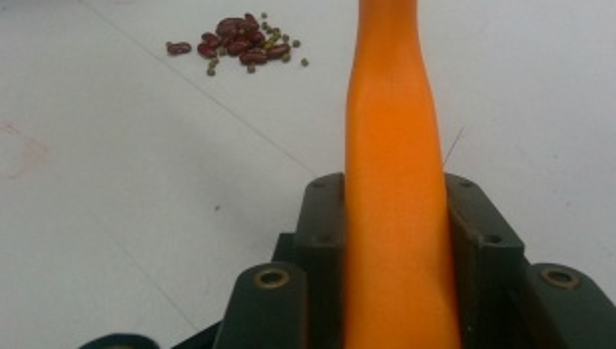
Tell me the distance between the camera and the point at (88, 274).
Approx. 0.209m
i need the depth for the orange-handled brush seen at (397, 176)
Approx. 0.093m
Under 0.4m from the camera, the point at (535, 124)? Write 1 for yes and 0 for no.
1
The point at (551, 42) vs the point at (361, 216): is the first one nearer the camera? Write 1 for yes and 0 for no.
0
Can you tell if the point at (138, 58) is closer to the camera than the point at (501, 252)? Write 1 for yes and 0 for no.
0
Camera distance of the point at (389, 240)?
Approx. 0.086m
